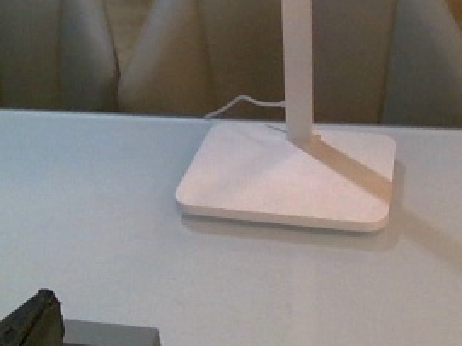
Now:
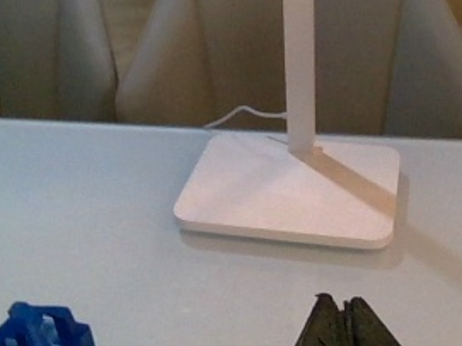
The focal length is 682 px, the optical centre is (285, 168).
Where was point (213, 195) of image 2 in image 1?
[215, 181]
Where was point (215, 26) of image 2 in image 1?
[215, 19]
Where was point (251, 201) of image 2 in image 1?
[251, 187]
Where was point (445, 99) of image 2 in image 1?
[441, 90]
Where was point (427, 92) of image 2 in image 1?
[422, 83]
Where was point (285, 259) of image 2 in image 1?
[284, 242]
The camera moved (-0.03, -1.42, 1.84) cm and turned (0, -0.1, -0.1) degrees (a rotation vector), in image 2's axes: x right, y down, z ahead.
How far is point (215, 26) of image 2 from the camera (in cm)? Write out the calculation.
In image 1: (215, 19)
Lens distortion: small
Corrected for the turn = (215, 19) rotated by (0, 0.1, 0.1) degrees = (216, 19)
Disparity in y = 19 - 26 = -7 px, too small to triangulate
Estimated depth ≈ 92.9 cm
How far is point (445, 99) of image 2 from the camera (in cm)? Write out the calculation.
In image 1: (441, 90)
Lens distortion: small
Corrected for the turn = (441, 90) rotated by (0, 0.1, 0.1) degrees = (442, 90)
Disparity in y = 90 - 99 = -9 px, too small to triangulate
Estimated depth ≈ 87.9 cm
